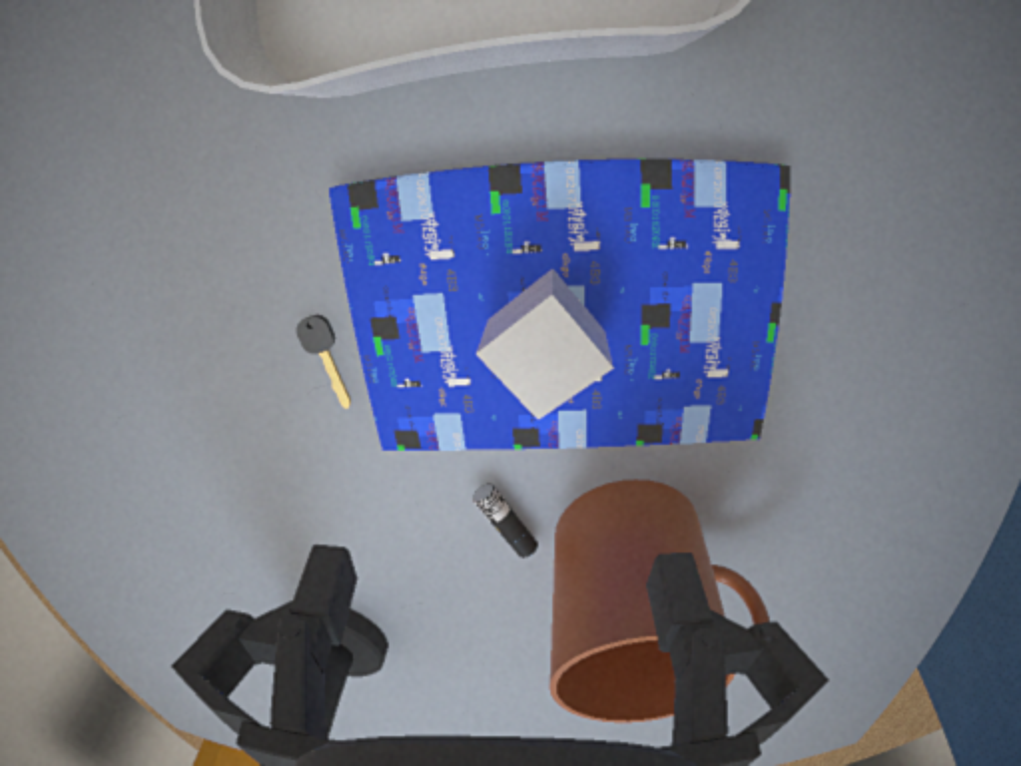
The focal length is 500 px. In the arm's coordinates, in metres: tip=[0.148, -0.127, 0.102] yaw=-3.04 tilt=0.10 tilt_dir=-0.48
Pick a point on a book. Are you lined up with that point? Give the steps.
Book: at (623, 258)
Where the gripper would land: (523, 402)
Gap right in the image: about 0.037 m
Gap up in the image: about 0.051 m
Image right, in the arm's axes = (cos(yaw), sin(yaw)) = (cos(-3.04), sin(-3.04)) = (-0.995, -0.101)
Image up, in the arm's axes = (-sin(yaw), cos(yaw)) = (0.101, -0.995)
Move = gap right * image right + gap up * image up = 0.037 * (-0.995, -0.101) + 0.051 * (0.101, -0.995) = (-0.032, -0.054) m
Goal = tip + move = (0.148, -0.127) + (-0.032, -0.054) = (0.116, -0.181) m
Length of the move = sqrt((-0.032)^2 + (-0.054)^2) = 0.063 m
Lined up (within 0.02 m)? 0.063 >= 0.02, so no
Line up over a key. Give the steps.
Key: at (322, 346)
Where the gripper would land: (523, 402)
Gap right in the image: about -0.104 m
Gap up in the image: about 0.000 m
Image right, in the arm's axes = (cos(yaw), sin(yaw)) = (cos(-3.04), sin(-3.04)) = (-0.995, -0.101)
Image up, in the arm's axes = (-sin(yaw), cos(yaw)) = (0.101, -0.995)
Move = gap right * image right + gap up * image up = -0.104 * (-0.995, -0.101) + 0.000 * (0.101, -0.995) = (0.103, 0.011) m
Goal = tip + move = (0.148, -0.127) + (0.103, 0.011) = (0.251, -0.116) m
Length of the move = sqrt(0.103^2 + 0.011^2) = 0.104 m
Lined up to begin with (within 0.02 m)? 0.104 >= 0.02, so no
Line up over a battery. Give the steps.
Battery: at (505, 521)
Where the gripper would land: (523, 402)
Gap right in the image: about -0.008 m
Gap up in the image: about -0.096 m
Image right, in the arm's axes = (cos(yaw), sin(yaw)) = (cos(-3.04), sin(-3.04)) = (-0.995, -0.101)
Image up, in the arm's axes = (-sin(yaw), cos(yaw)) = (0.101, -0.995)
Move = gap right * image right + gap up * image up = -0.008 * (-0.995, -0.101) + (-0.096) * (0.101, -0.995) = (-0.002, 0.096) m
Goal = tip + move = (0.148, -0.127) + (-0.002, 0.096) = (0.146, -0.031) m
Length of the move = sqrt((-0.002)^2 + 0.096^2) = 0.096 m
Lined up to begin with (within 0.02 m)? 0.096 >= 0.02, so no
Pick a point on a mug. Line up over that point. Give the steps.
Mug: at (615, 599)
Where the gripper would land: (523, 402)
Gap right in the image: about 0.045 m
Gap up in the image: about -0.076 m
Image right, in the arm's axes = (cos(yaw), sin(yaw)) = (cos(-3.04), sin(-3.04)) = (-0.995, -0.101)
Image up, in the arm's axes = (-sin(yaw), cos(yaw)) = (0.101, -0.995)
Move = gap right * image right + gap up * image up = 0.045 * (-0.995, -0.101) + (-0.076) * (0.101, -0.995) = (-0.052, 0.071) m
Goal = tip + move = (0.148, -0.127) + (-0.052, 0.071) = (0.096, -0.056) m
Length of the move = sqrt((-0.052)^2 + 0.071^2) = 0.088 m
Lined up to begin with (within 0.02 m)? 0.088 >= 0.02, so no
